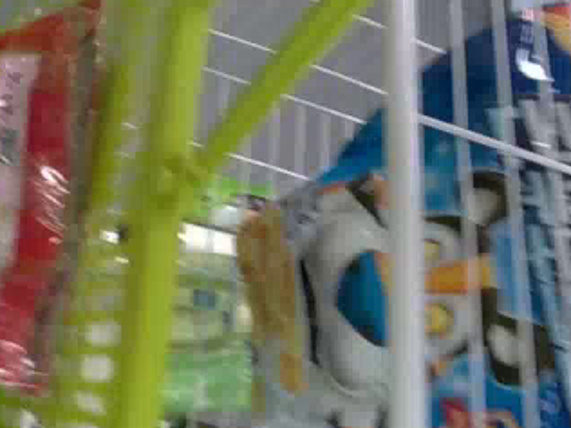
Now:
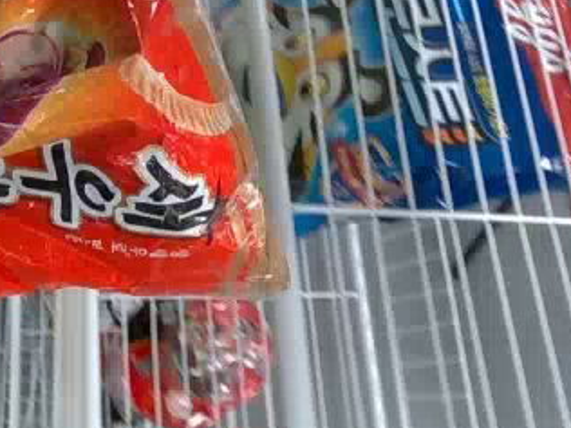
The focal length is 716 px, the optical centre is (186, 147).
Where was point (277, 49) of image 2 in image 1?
[385, 255]
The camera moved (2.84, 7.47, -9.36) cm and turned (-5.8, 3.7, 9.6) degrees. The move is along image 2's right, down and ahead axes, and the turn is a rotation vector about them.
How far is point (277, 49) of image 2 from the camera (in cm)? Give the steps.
Same point in image 1: (385, 255)
Lens distortion: small
Corrected for the turn = (385, 255) rotated by (5.8, -3.7, -9.6) degrees = (344, 151)
Parallax in y = 151 - 49 = 102 px
Pixels from centre = 151 - 147 = 4 px
Depth = (focal length * move down - pixels from centre * move ahead) / parallax = (716 * 7.47 - 4 * (-9.36)) / 102 = (5348.52 - (-37.44)) / 102 = 5385.96 / 102 = 52.8 cm
